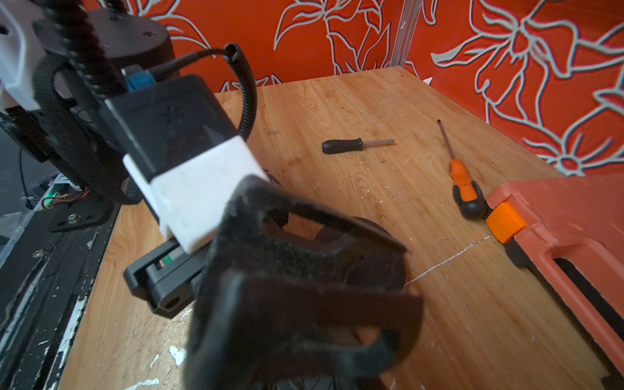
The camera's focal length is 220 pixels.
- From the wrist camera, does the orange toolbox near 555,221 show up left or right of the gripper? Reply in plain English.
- Pretty sure it's right.
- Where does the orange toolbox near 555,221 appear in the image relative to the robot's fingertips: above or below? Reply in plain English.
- In the image, the orange toolbox near 555,221 is above the robot's fingertips.
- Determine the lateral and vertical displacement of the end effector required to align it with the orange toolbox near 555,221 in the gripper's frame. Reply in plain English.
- Move 10.7 in to the right and 1.9 in down.
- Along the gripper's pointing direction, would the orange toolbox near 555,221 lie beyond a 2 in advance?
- yep
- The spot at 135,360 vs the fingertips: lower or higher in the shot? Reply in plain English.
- In the shot, the spot at 135,360 appears lower than the fingertips.
